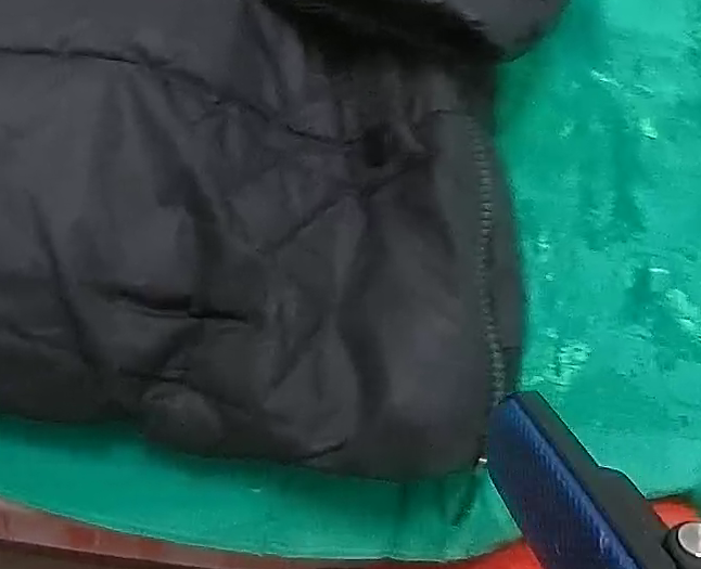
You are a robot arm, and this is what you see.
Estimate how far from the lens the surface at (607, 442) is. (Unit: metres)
About 0.283 metres.
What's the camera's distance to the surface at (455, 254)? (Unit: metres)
I'd say 0.237 metres.
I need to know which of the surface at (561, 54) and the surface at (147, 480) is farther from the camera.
Farther: the surface at (561, 54)
